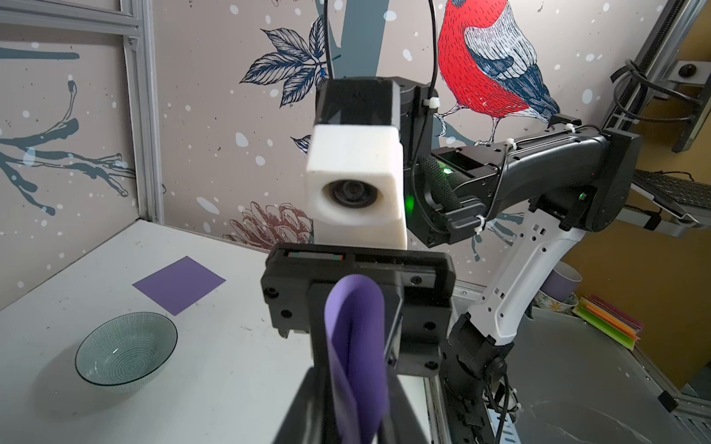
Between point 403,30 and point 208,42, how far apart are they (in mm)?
410

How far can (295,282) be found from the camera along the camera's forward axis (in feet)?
0.500

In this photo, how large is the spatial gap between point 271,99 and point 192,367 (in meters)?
0.512

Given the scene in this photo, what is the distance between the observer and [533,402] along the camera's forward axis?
22.43 inches

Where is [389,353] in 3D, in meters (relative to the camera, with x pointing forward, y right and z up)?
(0.132, 0.015, -0.053)

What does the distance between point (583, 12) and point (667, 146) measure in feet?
1.160

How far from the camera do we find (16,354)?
431 millimetres

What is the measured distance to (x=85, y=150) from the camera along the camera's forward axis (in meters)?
0.615

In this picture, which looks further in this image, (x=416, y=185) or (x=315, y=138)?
(x=416, y=185)

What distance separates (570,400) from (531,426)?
13.1cm

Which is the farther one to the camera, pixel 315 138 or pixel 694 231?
pixel 694 231

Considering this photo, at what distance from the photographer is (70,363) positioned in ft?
1.438

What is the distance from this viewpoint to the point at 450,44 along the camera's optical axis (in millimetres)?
594

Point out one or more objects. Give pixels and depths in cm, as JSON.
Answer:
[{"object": "white base link", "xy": [529, 272], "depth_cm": 42.6}]

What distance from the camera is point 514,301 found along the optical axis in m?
0.442

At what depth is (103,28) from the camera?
0.519m

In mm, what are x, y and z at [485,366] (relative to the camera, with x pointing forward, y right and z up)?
(476, 203, -210)

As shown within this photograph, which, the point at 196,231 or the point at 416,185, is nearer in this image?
the point at 416,185
